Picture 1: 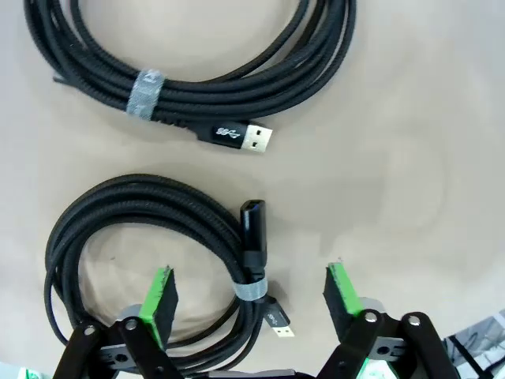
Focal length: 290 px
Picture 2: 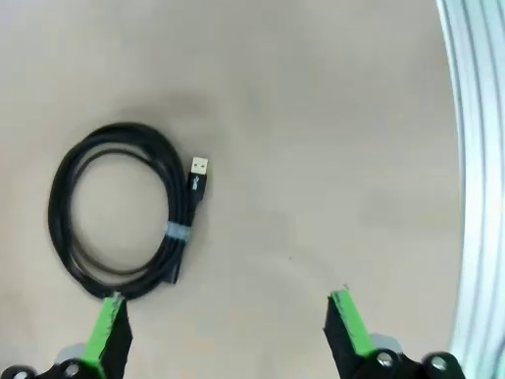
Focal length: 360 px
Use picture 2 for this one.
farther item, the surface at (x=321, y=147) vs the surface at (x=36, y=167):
The surface at (x=36, y=167).
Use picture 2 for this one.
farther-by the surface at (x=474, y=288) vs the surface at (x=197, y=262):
9.9 centimetres.
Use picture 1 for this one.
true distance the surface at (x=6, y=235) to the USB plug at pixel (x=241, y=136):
15.8 centimetres.
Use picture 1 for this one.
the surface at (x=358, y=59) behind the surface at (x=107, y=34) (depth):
2.2 centimetres.
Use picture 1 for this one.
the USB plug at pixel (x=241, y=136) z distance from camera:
12.8 centimetres.
